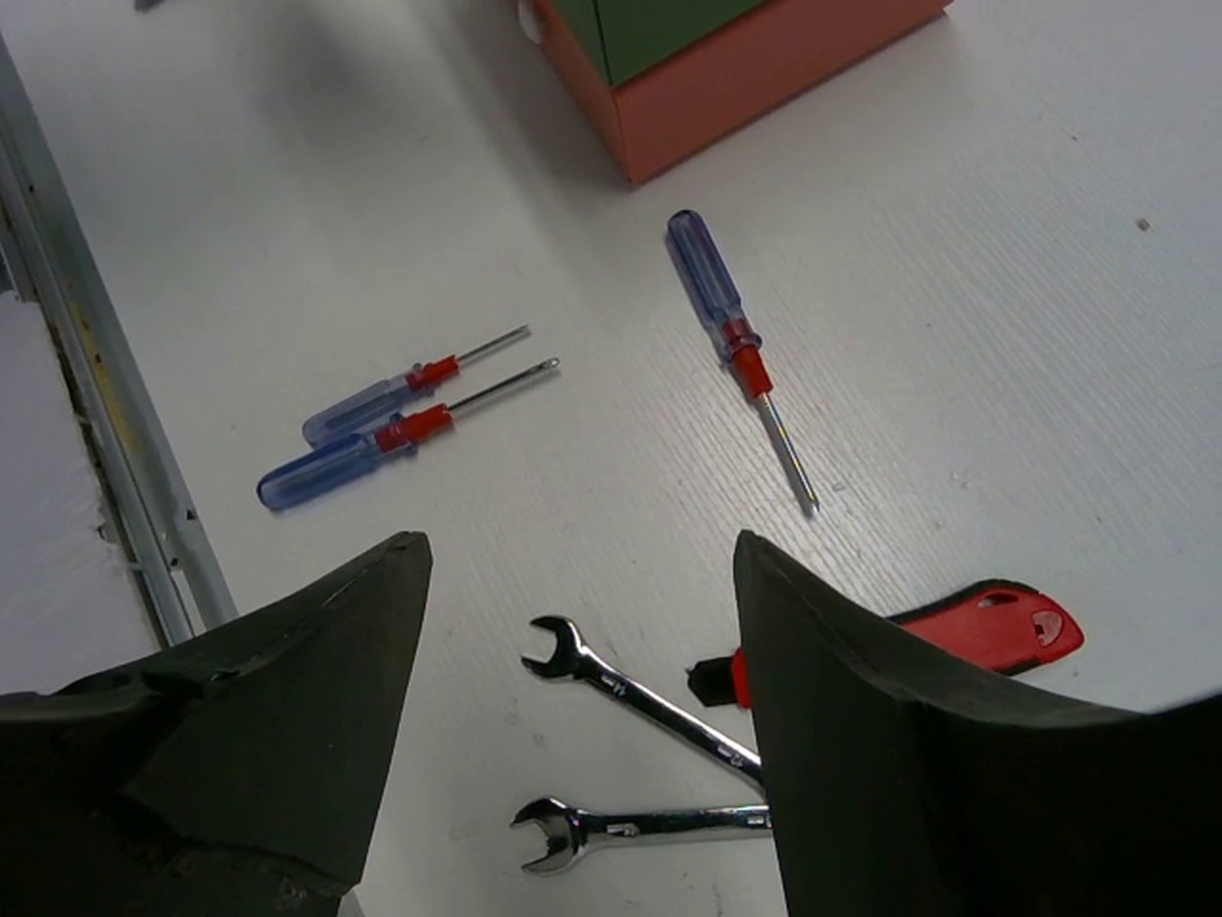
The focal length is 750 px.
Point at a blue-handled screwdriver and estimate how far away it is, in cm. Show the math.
Location: (690, 239)
Edge pixels: (675, 214), (817, 508)
Size in the image = sqrt((817 - 675)^2 + (508 - 214)^2) = 326 px
Physical size ≈ 16.2 cm
Depth = focal length * physical size / size in the image = 750 * 16.2 / 326 = 37.3 cm
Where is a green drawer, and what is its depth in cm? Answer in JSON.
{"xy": [631, 37], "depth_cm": 30.6}
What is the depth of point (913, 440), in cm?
34.8
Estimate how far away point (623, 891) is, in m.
0.320
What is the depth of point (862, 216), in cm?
37.8
